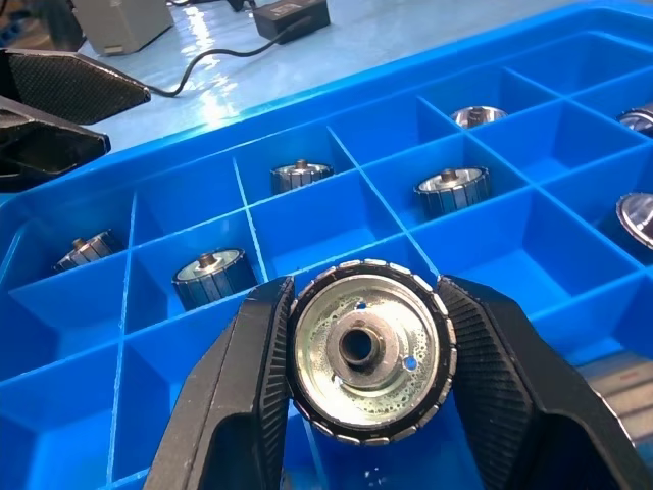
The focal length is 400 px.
Which is at a greater distance from the camera, point (x=50, y=67) or the roller at (x=368, y=351)?
Answer:
point (x=50, y=67)
how far away is point (x=360, y=109) from the camera in this shot
[cm] Number only.
Answer:
21.6
Kindly provide the distance between the roller at (x=368, y=351) and point (x=360, y=109). [cm] Number only.
Answer:
16.3
